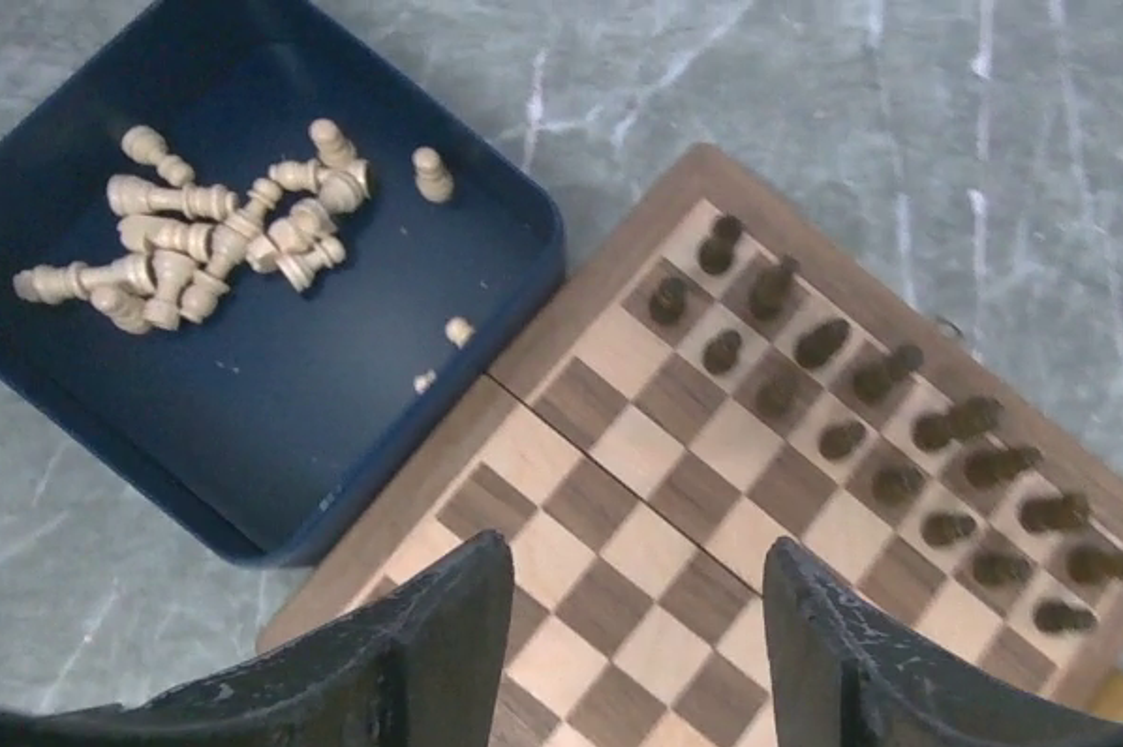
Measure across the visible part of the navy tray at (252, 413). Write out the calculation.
Physical size ≈ 18.9 cm
Opposite edges: (49, 100), (434, 421)
Size in the image = √((434 − 49)² + (421 − 100)²) = 501 px
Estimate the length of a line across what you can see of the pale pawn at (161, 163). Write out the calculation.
Physical size ≈ 3.1 cm
Opposite edges: (128, 130), (183, 184)
Size in the image = √((183 − 128)² + (184 − 130)²) = 77 px
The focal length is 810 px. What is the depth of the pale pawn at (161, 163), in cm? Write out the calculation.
Depth = focal length × physical size / size in the image = 810 × 3.1 / 77 = 32.6 cm
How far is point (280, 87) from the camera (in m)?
0.369
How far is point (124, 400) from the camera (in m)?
0.342
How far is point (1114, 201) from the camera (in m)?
0.409
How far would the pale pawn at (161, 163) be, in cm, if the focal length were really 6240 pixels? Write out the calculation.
Depth = focal length × physical size / size in the image = 6240 × 3.1 / 77 = 251.2 cm
